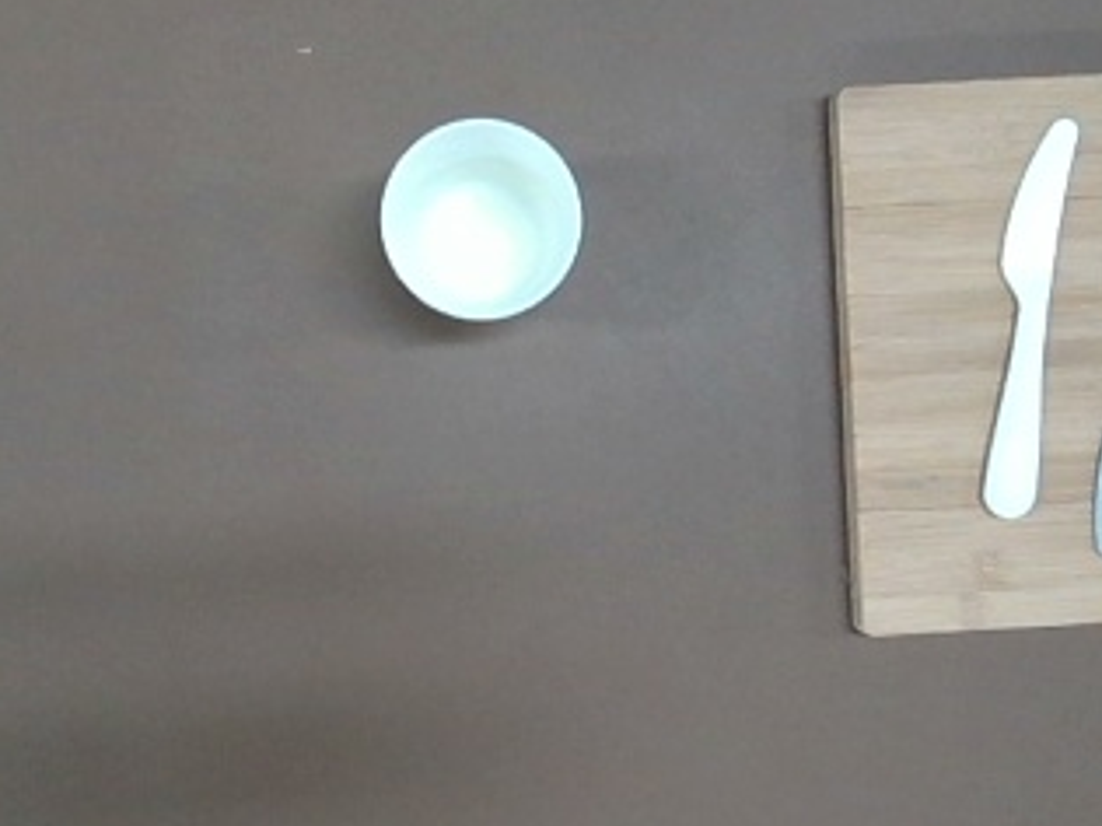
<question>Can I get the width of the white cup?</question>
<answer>Approx. 8.1cm</answer>
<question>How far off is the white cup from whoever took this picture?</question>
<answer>Approx. 57.2cm</answer>
